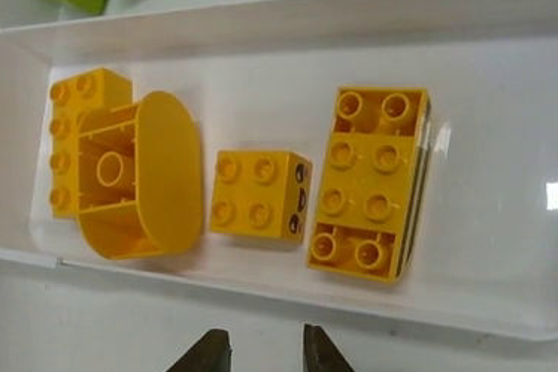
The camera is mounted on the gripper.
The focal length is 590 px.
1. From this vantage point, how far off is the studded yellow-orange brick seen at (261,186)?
Roughly 8.4 in.
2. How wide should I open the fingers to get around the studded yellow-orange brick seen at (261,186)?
Roughly 1.4 in.
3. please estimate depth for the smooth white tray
Roughly 7.6 in.
